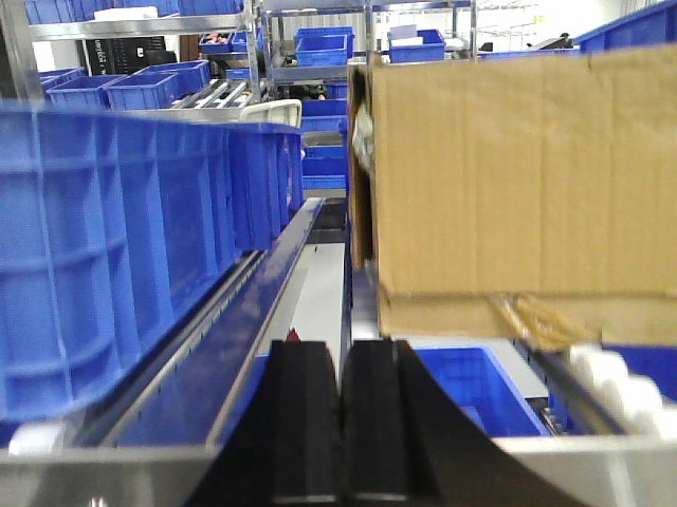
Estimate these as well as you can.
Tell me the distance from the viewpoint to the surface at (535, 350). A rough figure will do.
16 inches
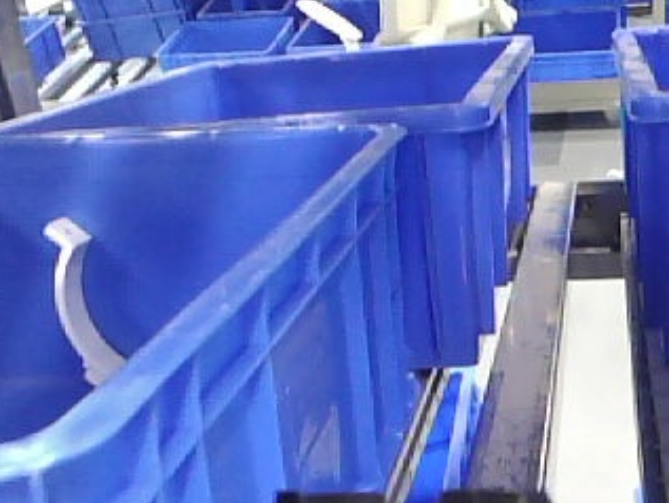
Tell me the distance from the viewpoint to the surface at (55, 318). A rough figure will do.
27 inches
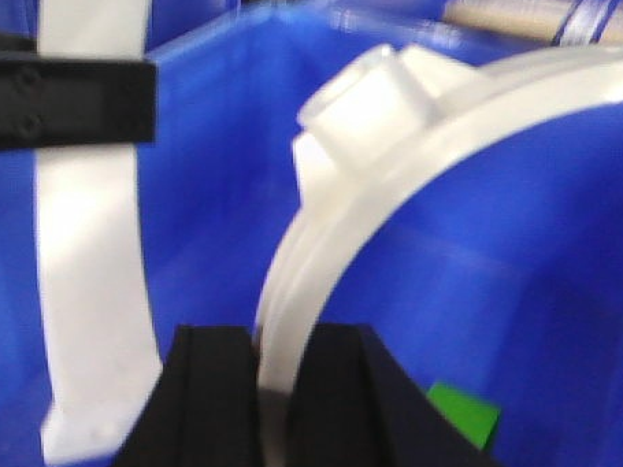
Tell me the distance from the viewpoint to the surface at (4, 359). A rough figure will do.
14 inches
